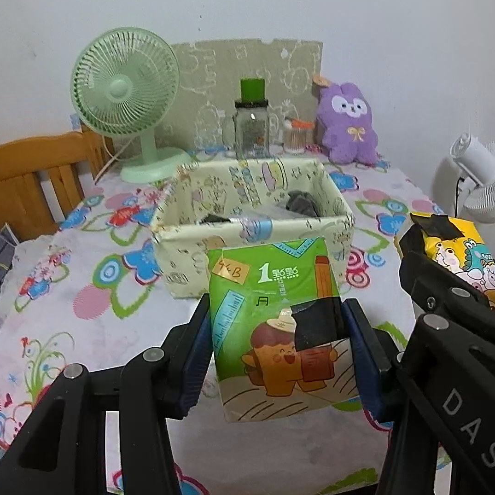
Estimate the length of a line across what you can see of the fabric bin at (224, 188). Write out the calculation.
True size ≈ 18.7 cm
Opposite edges: (152, 234), (352, 213)
Size in the image = √((352 − 152)² + (234 − 213)²) = 201 px
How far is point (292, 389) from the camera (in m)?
0.085
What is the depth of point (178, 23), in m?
0.510
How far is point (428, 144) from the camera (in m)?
0.783
